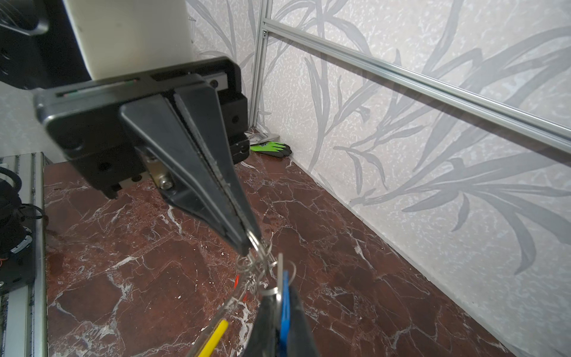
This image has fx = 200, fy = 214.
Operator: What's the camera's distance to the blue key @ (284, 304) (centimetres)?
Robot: 7.7
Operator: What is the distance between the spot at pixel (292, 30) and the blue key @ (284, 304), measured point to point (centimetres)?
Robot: 79.4
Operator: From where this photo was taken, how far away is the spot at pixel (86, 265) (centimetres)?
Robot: 39.7
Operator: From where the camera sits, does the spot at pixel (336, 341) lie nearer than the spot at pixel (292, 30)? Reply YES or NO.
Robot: YES
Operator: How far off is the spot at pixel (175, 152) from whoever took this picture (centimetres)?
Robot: 8.8
